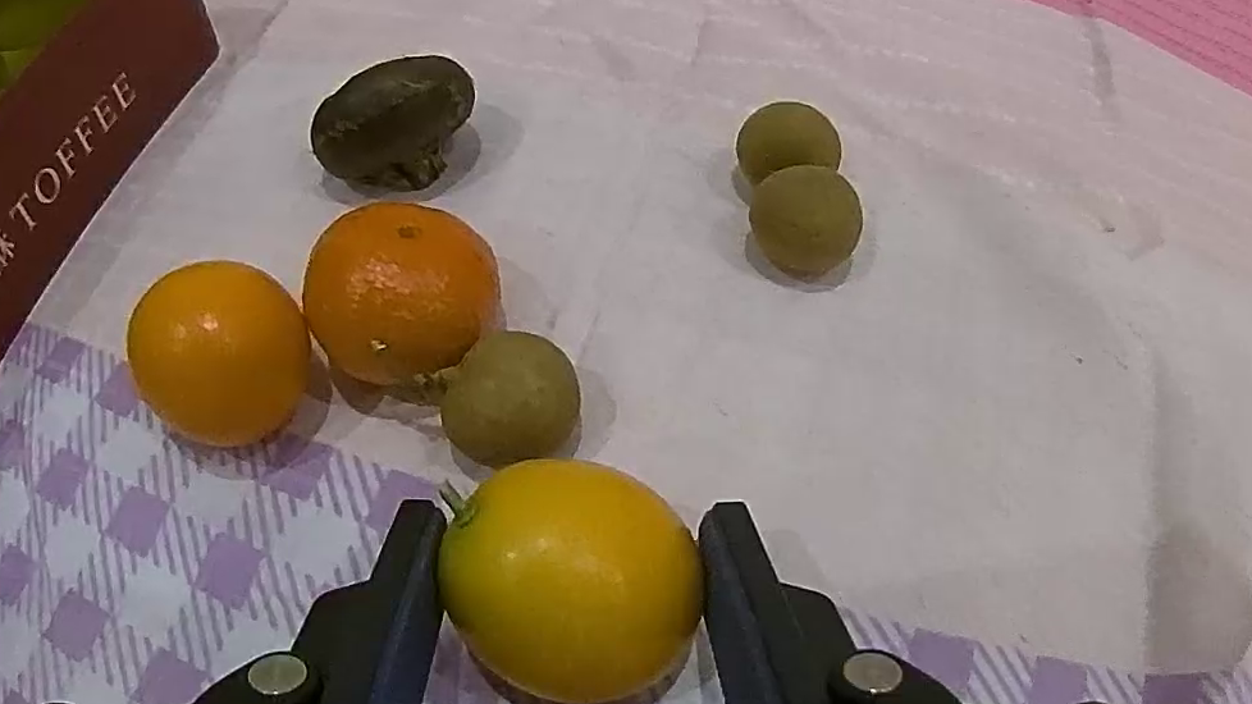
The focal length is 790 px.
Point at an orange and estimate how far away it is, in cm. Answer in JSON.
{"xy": [400, 293], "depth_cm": 14.1}
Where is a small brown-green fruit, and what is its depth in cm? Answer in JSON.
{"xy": [512, 396], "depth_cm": 13.5}
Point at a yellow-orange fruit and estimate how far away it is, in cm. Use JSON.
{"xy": [570, 581], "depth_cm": 9.7}
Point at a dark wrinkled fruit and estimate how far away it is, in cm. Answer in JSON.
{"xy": [393, 123], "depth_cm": 17.7}
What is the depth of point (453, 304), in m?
0.143
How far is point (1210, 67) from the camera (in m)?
0.225
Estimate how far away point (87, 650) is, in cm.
12.5
